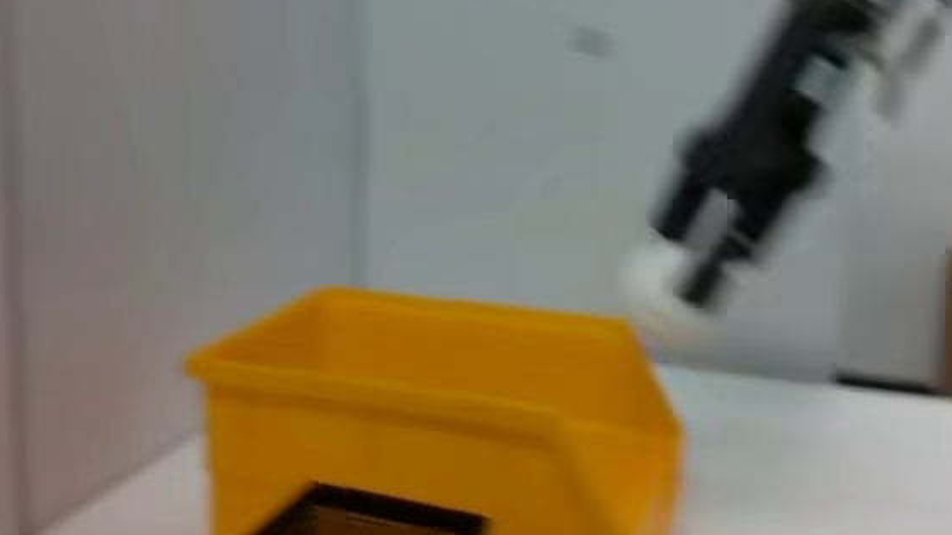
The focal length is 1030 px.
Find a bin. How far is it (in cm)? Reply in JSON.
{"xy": [438, 394], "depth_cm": 44.3}
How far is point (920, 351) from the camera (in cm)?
253.7
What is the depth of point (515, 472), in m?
0.438
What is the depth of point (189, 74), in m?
0.665
